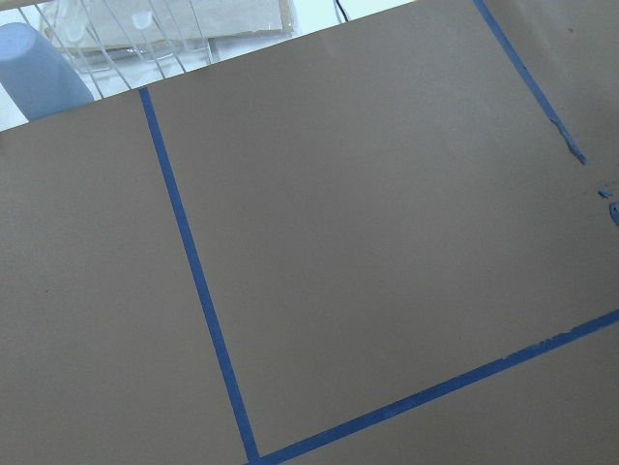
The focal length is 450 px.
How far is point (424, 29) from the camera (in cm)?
52.0
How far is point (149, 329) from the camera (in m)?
0.413
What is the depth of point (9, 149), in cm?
47.7
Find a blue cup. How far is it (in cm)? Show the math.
Position in the image: (40, 77)
Edge pixels: (7, 92), (60, 53)
Size in pixels = √((60 - 7)² + (92 - 53)²) = 66 px
Real size ≈ 7.0 cm
Depth = focal length × real size / size in pixels = 450 × 7.0 / 66 = 47.7 cm
